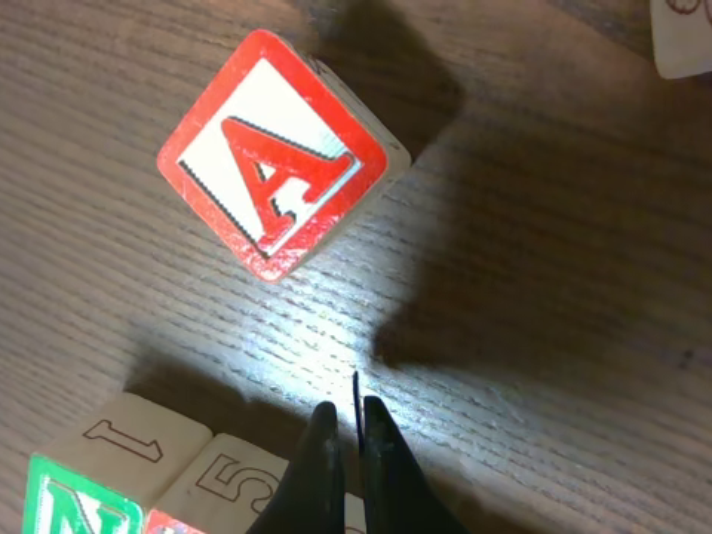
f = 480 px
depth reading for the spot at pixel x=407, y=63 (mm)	97
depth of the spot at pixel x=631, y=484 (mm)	105
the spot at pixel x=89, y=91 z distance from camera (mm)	113
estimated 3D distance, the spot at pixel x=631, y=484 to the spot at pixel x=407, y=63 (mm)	101
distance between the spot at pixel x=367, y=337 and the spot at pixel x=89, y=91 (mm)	89
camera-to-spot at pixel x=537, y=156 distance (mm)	96
